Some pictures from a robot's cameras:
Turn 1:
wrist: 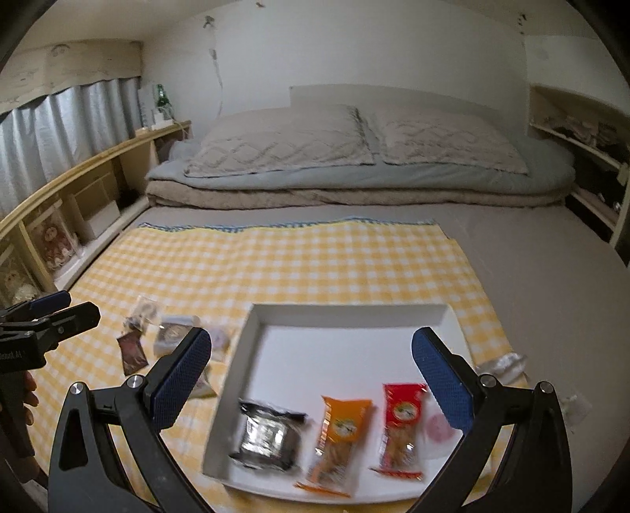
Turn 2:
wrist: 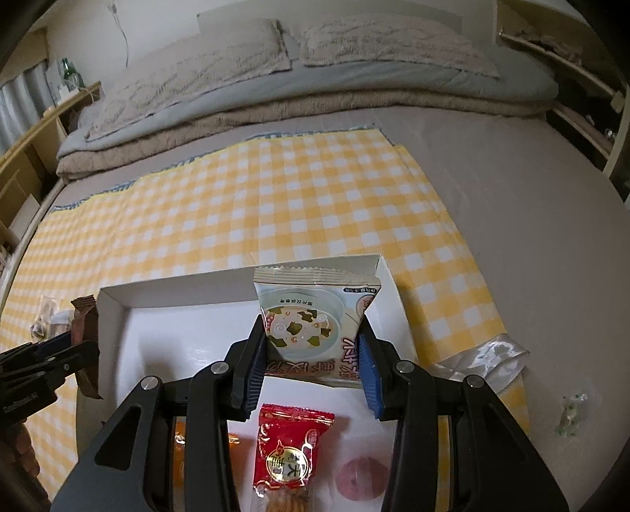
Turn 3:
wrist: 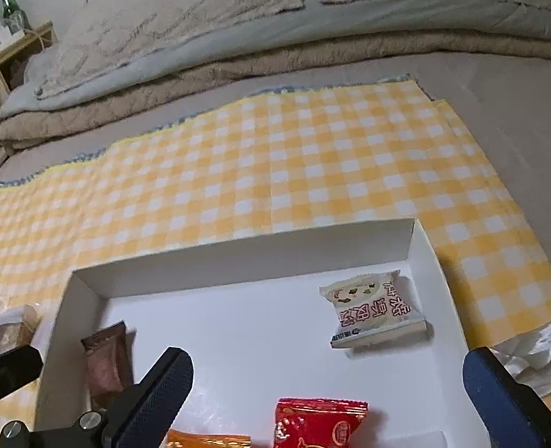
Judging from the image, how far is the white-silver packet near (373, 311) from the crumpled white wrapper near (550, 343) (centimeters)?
12.8

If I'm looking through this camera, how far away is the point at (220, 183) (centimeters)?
36.4

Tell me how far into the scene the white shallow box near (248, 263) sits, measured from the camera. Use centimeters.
25.3

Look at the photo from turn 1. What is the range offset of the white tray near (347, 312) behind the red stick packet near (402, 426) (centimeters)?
13.8

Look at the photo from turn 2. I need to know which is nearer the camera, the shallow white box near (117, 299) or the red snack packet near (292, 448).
red snack packet

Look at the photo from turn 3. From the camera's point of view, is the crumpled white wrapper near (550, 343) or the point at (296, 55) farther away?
point at (296, 55)

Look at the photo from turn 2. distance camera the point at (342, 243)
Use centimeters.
26.4

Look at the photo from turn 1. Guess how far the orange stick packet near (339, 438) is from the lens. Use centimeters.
21.1

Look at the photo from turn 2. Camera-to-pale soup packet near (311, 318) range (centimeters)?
10.0

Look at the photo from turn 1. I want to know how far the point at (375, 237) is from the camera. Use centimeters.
55.3

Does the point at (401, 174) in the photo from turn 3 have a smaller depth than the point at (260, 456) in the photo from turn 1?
no

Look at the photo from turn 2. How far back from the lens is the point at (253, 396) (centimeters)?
7.4

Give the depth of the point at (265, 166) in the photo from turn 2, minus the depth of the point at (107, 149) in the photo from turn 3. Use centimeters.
-15.1

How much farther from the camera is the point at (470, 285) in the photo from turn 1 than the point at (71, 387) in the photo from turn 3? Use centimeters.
18.9

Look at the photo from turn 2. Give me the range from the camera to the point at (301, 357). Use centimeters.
10.2

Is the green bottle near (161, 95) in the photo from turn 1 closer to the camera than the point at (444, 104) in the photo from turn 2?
no

